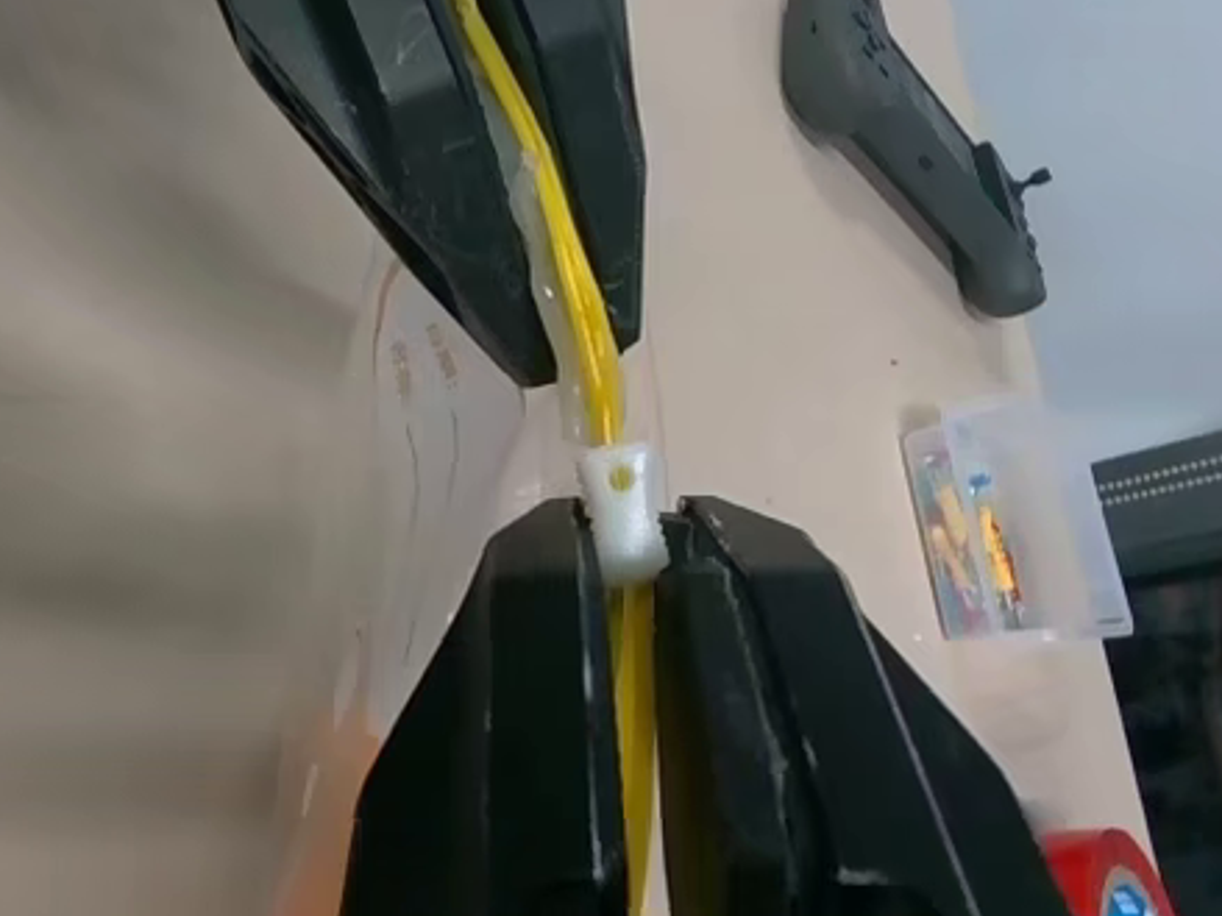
Point to the little white slider, then give the depth in m.
(619, 513), 0.09 metres
